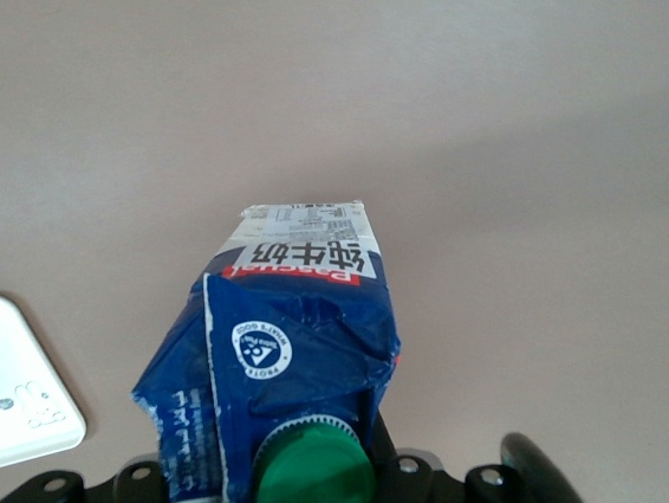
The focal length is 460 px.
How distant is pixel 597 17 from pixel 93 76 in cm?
44.7

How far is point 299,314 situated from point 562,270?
1.274 feet

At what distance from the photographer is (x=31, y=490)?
0.337 feet

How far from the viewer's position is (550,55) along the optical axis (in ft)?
1.261

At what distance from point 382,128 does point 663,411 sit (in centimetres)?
40.7

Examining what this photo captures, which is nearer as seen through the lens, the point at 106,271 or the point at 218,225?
the point at 218,225

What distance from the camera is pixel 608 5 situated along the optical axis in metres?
0.369

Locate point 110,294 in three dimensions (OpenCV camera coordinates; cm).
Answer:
(-25.3, 4.8, 50.6)

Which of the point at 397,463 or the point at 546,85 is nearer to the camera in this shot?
the point at 397,463

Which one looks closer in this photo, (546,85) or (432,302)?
(546,85)

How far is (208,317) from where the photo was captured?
0.384 feet

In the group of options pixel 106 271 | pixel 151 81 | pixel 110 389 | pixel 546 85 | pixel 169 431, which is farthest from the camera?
pixel 110 389

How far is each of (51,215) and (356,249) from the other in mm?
430

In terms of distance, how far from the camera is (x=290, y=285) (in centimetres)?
13.4

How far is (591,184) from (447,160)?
129mm

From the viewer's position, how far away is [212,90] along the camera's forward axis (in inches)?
16.72

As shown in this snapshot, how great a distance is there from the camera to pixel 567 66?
15.18 inches

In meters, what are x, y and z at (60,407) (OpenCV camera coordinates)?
(-0.346, 0.197, 0.560)

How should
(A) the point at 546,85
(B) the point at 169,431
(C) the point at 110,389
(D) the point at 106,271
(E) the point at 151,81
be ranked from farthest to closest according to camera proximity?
(C) the point at 110,389 → (D) the point at 106,271 → (E) the point at 151,81 → (A) the point at 546,85 → (B) the point at 169,431

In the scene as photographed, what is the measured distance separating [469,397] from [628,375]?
0.514 feet

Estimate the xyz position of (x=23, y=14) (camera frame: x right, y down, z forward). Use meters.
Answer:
(-0.294, -0.223, 0.422)

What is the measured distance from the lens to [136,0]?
407 mm

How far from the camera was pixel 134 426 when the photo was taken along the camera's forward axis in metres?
0.563
